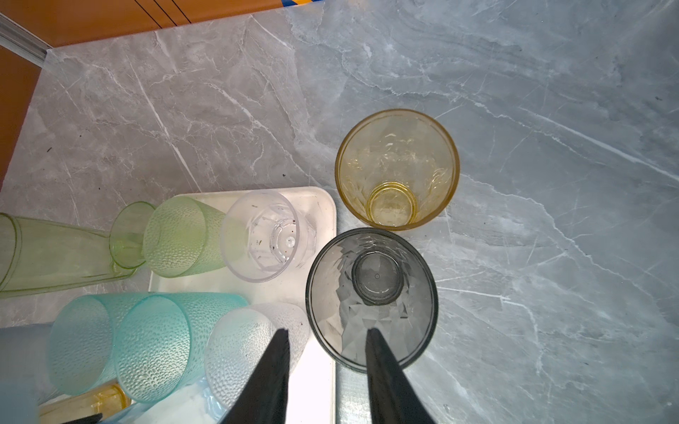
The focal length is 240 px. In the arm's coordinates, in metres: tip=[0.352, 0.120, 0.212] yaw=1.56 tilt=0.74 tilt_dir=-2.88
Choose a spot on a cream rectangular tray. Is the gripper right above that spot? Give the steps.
Cream rectangular tray: pixel (312, 377)
Where the gripper would land: (353, 310)
Error right in the picture: about -0.069 m
Error up in the picture: about -0.091 m
Picture right, in the arm's axes = (cos(yaw), sin(yaw)) = (cos(1.56), sin(1.56)) = (0.011, 1.000)
Picture up, in the arm's axes = (-sin(yaw), cos(yaw)) = (-1.000, 0.011)
Move = error right * picture right + error up * picture up = -0.069 * (0.011, 1.000) + (-0.091) * (-1.000, 0.011) = (0.090, -0.070) m
Goal = tip + move = (0.352, 0.120) + (0.090, -0.070) = (0.442, 0.050) m
Distance to move = sqrt(0.090^2 + (-0.070)^2) = 0.114 m
Lined up (within 0.02 m)? 0.114 >= 0.02, so no
